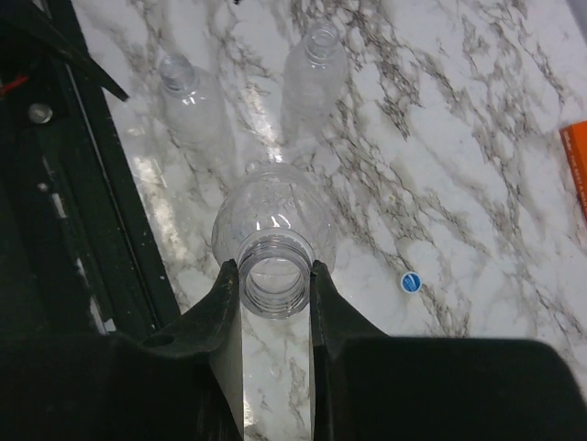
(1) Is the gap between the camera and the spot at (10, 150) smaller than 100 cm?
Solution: Yep
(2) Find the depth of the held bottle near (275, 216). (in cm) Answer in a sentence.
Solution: Seen from the camera, the held bottle near (275, 216) lies at a depth of 16.7 cm.
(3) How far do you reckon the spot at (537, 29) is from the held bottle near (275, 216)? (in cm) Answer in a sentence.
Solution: The distance of the spot at (537, 29) from the held bottle near (275, 216) is about 61.1 cm.
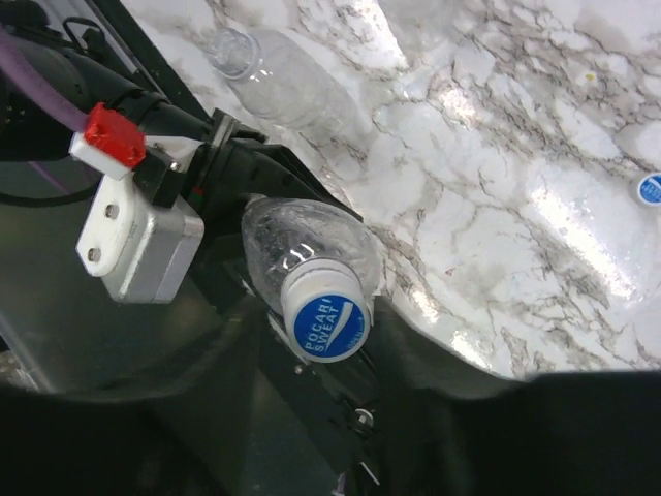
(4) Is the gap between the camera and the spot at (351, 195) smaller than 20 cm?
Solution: Nope
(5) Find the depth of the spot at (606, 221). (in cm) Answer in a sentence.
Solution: Seen from the camera, the spot at (606, 221) lies at a depth of 38.4 cm.
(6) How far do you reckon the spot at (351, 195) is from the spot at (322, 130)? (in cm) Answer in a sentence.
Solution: The distance of the spot at (351, 195) from the spot at (322, 130) is about 8.1 cm.
